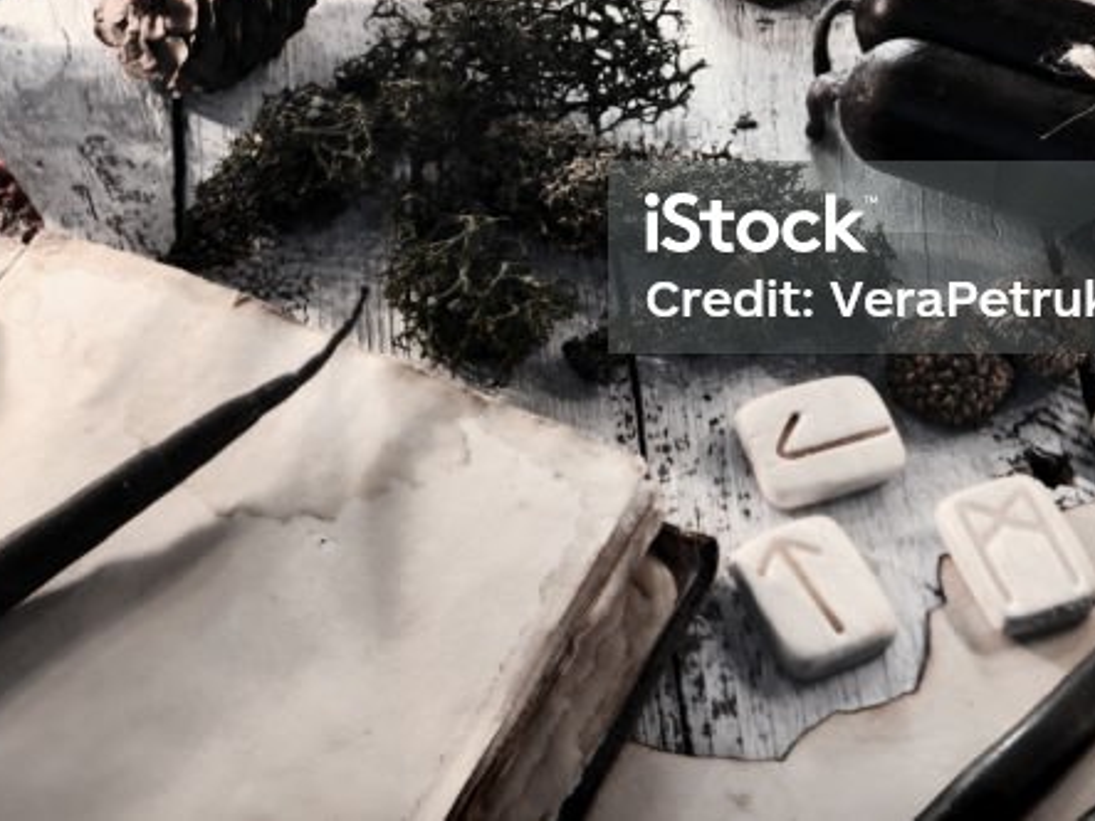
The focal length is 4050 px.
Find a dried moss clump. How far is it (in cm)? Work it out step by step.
Position in the image: (458, 152)
Opposite edges: (194, 268), (676, 18)
Apparent span = √((676 - 194)² + (268 - 18)²) = 543 px
True span ≈ 10.4 cm
Depth = focal length · true span / apparent span = 4050 · 10.4 / 543 = 77.6 cm
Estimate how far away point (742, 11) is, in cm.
82.7
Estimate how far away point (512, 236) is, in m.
0.775
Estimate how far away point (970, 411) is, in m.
0.749
